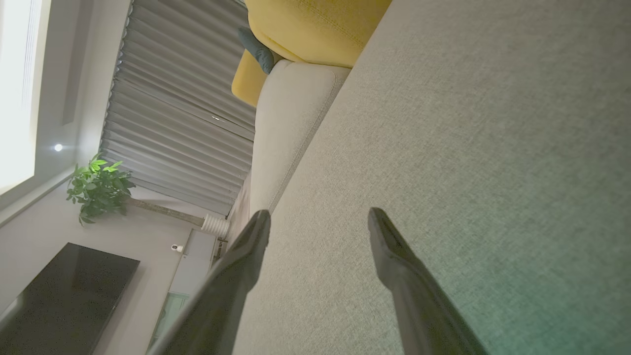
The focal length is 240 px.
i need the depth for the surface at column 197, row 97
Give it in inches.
134 inches
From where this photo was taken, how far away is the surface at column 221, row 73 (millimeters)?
3327 millimeters
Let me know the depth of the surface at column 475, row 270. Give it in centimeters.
12 centimeters
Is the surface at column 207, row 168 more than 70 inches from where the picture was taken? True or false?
true
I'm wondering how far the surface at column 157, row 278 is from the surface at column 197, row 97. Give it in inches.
96 inches
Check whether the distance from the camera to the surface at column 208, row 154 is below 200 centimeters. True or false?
false
